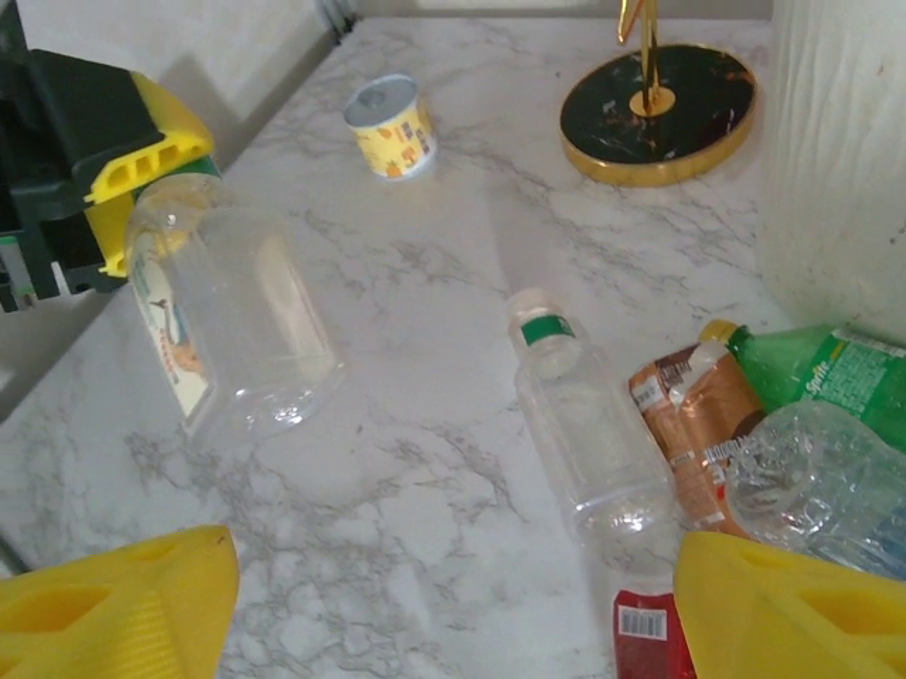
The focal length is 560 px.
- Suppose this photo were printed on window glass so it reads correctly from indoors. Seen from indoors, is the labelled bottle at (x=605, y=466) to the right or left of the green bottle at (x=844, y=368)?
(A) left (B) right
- A
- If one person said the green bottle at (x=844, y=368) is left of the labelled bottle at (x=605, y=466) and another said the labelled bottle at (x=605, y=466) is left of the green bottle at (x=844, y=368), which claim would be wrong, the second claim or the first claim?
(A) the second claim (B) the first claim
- B
